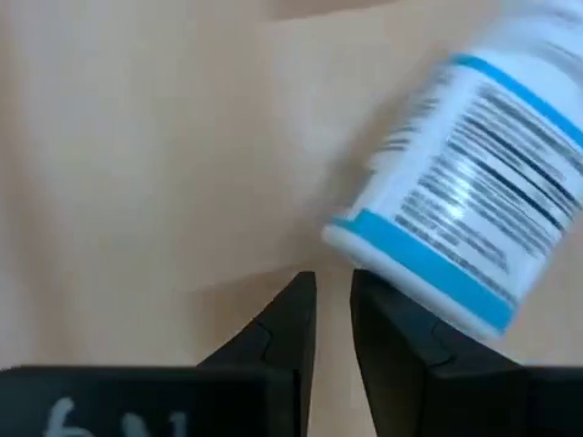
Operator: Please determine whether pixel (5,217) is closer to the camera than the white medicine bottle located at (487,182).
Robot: no
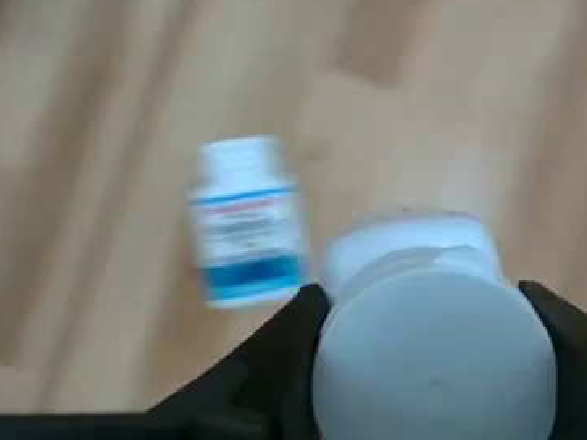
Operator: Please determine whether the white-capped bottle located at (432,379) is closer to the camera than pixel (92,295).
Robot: yes
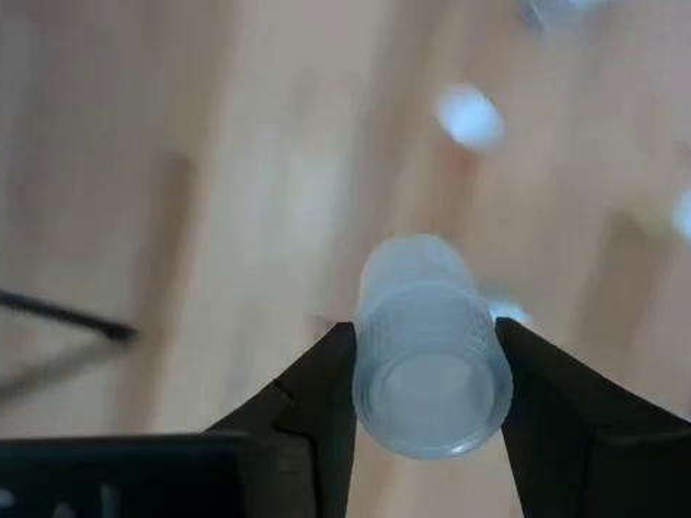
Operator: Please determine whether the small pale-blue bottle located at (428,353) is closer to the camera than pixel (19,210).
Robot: yes
